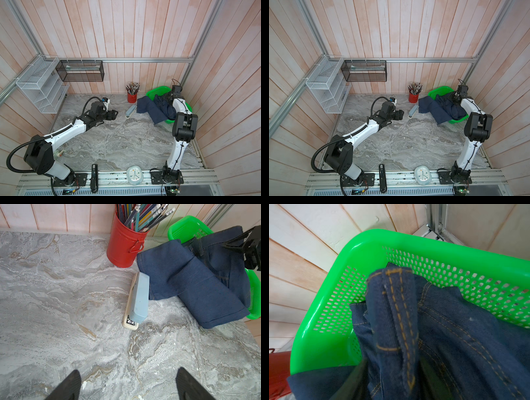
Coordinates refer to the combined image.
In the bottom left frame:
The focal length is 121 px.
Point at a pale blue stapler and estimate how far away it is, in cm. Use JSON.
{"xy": [137, 301], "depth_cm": 26.5}
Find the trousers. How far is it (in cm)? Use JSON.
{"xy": [192, 284], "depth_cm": 32.3}
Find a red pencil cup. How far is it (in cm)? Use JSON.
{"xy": [123, 243], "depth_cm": 29.2}
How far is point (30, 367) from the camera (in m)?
0.21
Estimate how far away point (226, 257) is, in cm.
35.1
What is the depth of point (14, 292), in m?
0.25
